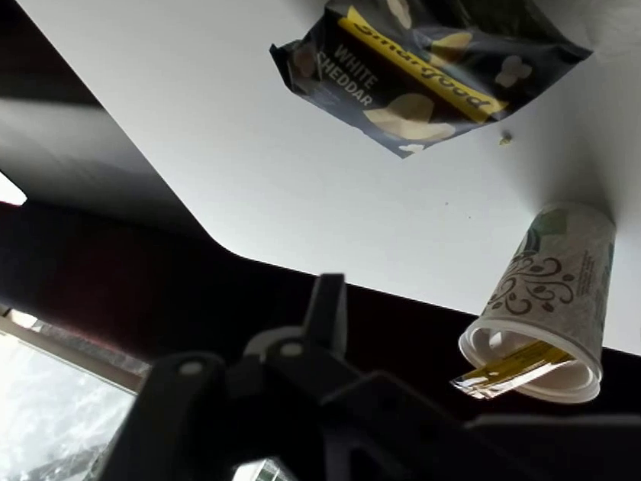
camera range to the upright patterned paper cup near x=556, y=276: 34.1 centimeters
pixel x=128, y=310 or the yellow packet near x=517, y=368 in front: the yellow packet near x=517, y=368
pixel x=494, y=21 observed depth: 25.9 centimeters
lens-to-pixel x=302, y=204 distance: 58.5 centimeters
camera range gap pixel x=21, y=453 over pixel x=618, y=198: 201.6 centimeters
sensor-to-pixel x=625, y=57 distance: 27.6 centimeters
